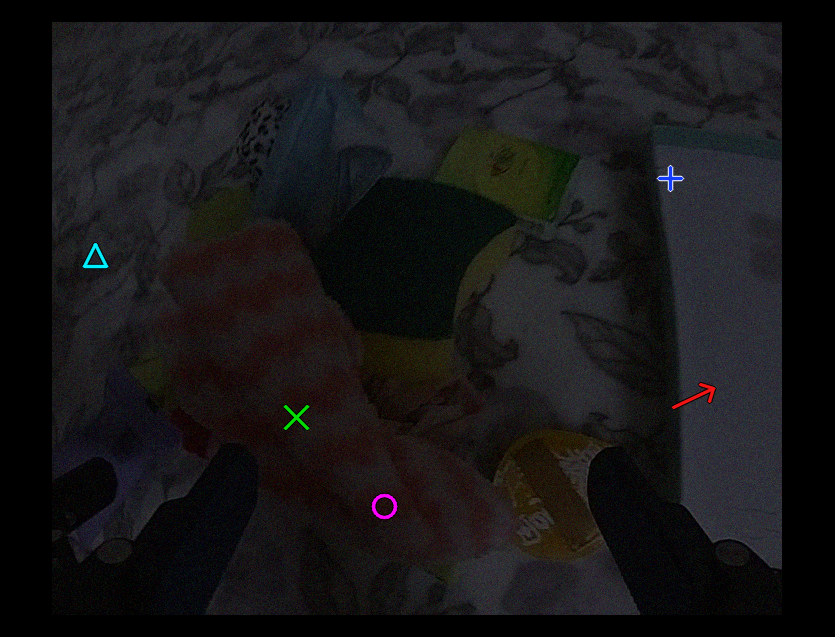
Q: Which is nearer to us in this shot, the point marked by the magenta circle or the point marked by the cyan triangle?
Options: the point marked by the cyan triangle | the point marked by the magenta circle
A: the point marked by the magenta circle
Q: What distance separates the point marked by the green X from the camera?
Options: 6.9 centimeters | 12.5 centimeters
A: 12.5 centimeters
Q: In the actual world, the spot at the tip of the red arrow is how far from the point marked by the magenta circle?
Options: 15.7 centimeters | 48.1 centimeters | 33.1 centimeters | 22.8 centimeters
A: 15.7 centimeters
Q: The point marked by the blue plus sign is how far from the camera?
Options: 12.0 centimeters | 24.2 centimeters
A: 24.2 centimeters
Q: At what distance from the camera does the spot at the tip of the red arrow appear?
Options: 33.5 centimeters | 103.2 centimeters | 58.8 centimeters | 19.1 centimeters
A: 19.1 centimeters
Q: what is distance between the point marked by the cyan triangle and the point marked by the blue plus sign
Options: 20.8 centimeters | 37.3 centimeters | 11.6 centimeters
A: 37.3 centimeters
